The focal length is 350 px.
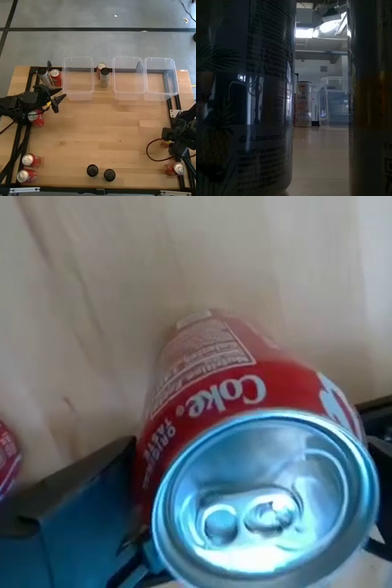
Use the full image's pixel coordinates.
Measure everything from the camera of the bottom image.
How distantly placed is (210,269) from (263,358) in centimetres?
9.7

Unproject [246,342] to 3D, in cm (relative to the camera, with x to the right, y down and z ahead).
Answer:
(1.6, -1.5, 10.9)

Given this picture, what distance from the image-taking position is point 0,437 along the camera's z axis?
18.6 cm

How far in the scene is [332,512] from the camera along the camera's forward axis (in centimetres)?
8.5

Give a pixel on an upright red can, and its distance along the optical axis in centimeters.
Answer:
[256,481], 8.1 centimeters

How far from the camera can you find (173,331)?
172 mm

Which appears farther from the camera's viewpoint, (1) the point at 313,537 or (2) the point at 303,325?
(2) the point at 303,325

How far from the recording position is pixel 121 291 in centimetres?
17.6

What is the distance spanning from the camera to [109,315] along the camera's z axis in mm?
179

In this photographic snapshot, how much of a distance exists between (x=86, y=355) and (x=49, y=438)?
5.4 cm

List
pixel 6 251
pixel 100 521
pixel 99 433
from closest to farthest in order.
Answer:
pixel 100 521 → pixel 6 251 → pixel 99 433

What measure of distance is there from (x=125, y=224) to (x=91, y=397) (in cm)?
8.9

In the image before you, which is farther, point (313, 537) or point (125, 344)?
point (125, 344)

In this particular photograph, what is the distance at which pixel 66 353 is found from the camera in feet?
0.61

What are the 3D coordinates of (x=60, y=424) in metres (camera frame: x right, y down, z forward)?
(-0.074, 0.018, 0.200)

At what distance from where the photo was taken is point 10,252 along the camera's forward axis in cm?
16.8

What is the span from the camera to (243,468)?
8.0 cm

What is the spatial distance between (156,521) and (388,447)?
0.207ft
